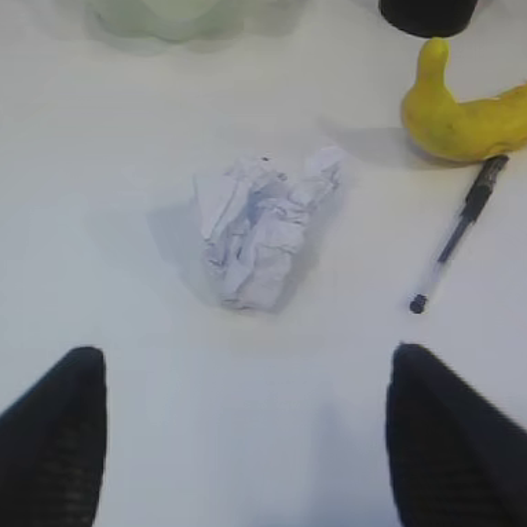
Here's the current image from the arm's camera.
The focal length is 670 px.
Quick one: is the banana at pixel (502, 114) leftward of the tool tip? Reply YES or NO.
NO
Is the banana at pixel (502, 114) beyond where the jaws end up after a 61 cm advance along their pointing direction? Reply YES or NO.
NO
